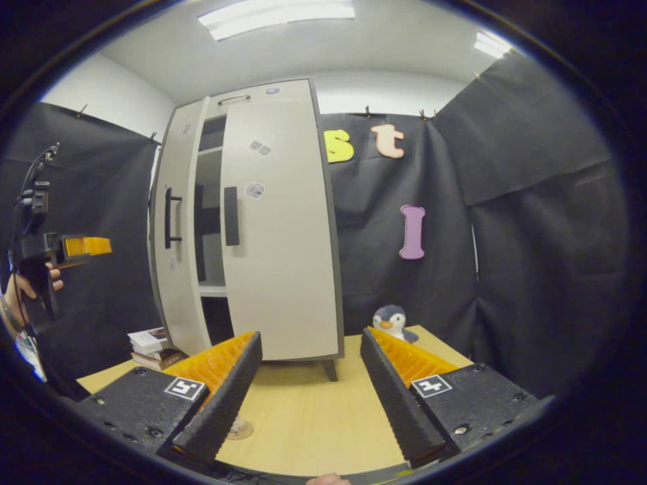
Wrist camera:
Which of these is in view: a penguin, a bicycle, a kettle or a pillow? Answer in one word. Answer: Penguin
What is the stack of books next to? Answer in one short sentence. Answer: The stack of books is next to the cabinet.
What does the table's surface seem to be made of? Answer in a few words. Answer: Light-coloured wood
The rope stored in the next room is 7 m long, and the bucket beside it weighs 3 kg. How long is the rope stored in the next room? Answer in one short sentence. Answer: The rope is 7 m long.
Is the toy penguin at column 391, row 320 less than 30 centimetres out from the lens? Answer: No
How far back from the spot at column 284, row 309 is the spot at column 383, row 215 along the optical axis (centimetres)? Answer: 53.9 centimetres
